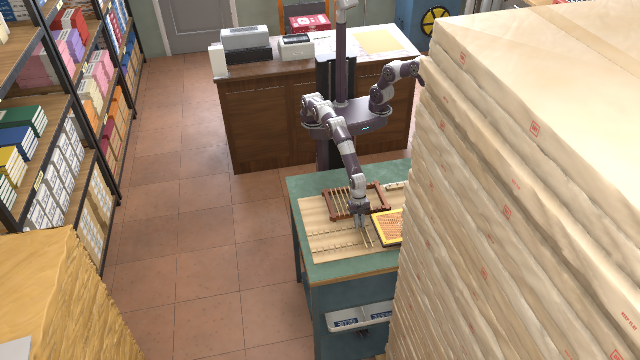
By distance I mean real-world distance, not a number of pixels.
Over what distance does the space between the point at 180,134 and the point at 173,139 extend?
0.295 feet

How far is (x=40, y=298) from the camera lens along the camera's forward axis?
1471 mm

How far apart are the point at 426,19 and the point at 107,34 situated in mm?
3282

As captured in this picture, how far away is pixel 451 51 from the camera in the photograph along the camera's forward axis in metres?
1.084

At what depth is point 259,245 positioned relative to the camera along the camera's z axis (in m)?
3.094

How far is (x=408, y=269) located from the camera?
168.3cm

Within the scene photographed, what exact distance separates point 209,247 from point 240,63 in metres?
1.341

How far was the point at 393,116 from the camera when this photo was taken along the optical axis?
11.869ft

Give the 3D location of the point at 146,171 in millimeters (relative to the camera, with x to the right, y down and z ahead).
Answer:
(-1455, -71, 3736)

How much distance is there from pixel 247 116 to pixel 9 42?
149.3cm

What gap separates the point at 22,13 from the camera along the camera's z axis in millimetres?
2554

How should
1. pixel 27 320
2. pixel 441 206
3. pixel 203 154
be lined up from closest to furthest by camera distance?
pixel 441 206 → pixel 27 320 → pixel 203 154

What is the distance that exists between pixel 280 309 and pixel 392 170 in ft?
3.584

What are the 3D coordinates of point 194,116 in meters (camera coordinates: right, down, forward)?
(-1.228, -0.621, 4.361)

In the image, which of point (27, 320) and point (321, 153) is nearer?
point (27, 320)

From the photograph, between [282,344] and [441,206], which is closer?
[441,206]

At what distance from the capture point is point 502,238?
950 mm

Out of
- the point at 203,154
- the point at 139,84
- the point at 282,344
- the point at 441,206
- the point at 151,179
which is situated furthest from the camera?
the point at 139,84

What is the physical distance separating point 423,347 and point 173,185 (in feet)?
8.374

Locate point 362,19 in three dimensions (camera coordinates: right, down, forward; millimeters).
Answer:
(536, -2023, 5618)

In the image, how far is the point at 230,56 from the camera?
3203mm

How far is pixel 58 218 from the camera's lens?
248.6 cm

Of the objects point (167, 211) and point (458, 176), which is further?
point (167, 211)
